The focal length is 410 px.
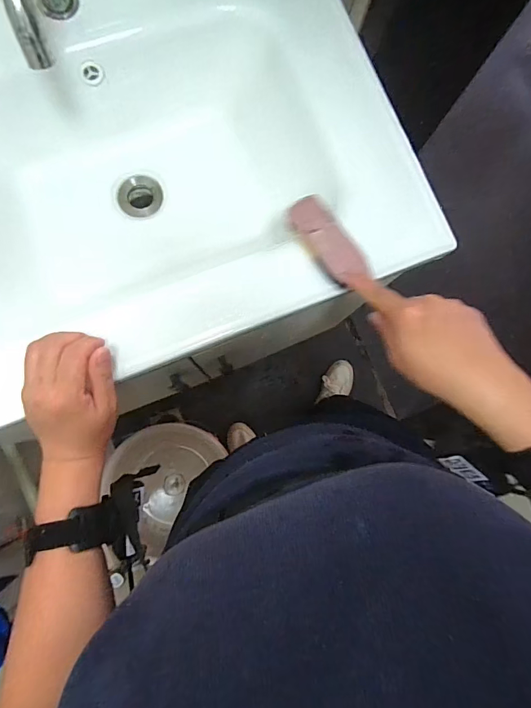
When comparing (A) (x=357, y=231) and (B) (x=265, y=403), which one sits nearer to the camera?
(A) (x=357, y=231)

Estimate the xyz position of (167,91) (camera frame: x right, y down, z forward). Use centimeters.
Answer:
(-12.7, -33.9, 52.9)

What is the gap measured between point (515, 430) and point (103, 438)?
0.336 meters

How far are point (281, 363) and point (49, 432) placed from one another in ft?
3.203

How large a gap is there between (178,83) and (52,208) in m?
0.227

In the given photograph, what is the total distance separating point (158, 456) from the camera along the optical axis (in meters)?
1.079

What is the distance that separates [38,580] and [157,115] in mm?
540

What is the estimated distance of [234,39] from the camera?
1.640 feet

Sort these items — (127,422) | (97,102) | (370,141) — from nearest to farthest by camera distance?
1. (370,141)
2. (97,102)
3. (127,422)

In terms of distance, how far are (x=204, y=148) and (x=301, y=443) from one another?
0.417 m

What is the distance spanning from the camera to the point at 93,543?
35.1cm

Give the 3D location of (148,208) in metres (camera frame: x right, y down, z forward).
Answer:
(-0.163, -0.203, 0.572)

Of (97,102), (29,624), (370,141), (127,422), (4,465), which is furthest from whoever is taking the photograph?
(127,422)

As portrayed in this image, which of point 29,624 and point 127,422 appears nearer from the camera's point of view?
point 29,624

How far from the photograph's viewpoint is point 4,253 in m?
0.483

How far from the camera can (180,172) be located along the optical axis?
0.565m

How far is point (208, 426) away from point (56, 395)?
1017 mm

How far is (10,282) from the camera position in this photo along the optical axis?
1.581 ft

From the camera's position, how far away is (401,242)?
18.35 inches

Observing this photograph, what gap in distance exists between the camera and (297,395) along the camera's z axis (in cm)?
129.7

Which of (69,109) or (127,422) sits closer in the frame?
(69,109)

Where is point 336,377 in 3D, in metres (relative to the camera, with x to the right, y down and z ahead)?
(0.228, 0.077, 1.308)

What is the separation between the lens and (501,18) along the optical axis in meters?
0.950
